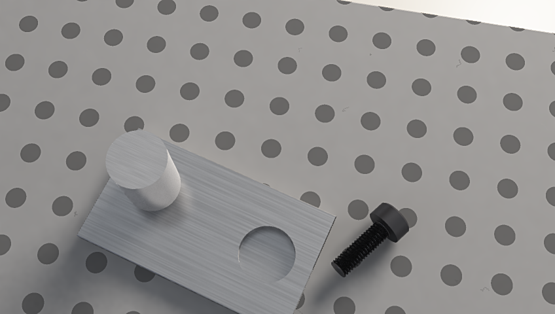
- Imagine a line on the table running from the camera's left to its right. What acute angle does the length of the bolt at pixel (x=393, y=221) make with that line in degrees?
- roughly 42°
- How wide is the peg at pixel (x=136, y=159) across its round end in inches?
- roughly 1.3 in
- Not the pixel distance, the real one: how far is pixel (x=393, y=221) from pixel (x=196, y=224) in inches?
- roughly 4.6 in
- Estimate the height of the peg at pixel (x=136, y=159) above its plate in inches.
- roughly 1.9 in
